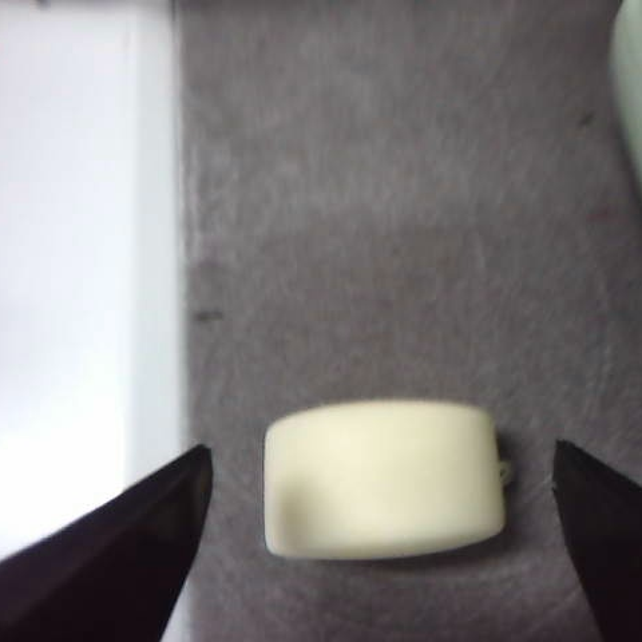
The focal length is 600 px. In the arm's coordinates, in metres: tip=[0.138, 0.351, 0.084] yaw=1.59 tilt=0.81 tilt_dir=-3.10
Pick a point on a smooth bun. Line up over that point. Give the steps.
Smooth bun: pixel (383, 479)
Where the gripper would land: (387, 482)
Gap right in the picture ≈ -0.001 m
Gap up in the picture ≈ 0.001 m
Picture right, in the arm's axes = (cos(yaw), sin(yaw)) = (cos(1.59), sin(1.59)) = (-0.019, 1.000)
Picture up, in the arm's axes = (-sin(yaw), cos(yaw)) = (-1.000, -0.019)
Move = gap right × picture right + gap up × picture up = -0.001 × (-0.019, 1.000) + 0.001 × (-1.000, -0.019) = (-0.001, -0.001) m
Target = tip + move = (0.138, 0.351) + (-0.001, -0.001) = (0.137, 0.350) m
Length of the move = √((-0.001)² + (-0.001)²) = 0.001 m
Lined up before moving (within 0.02 m)? 0.001 < 0.02, so yes
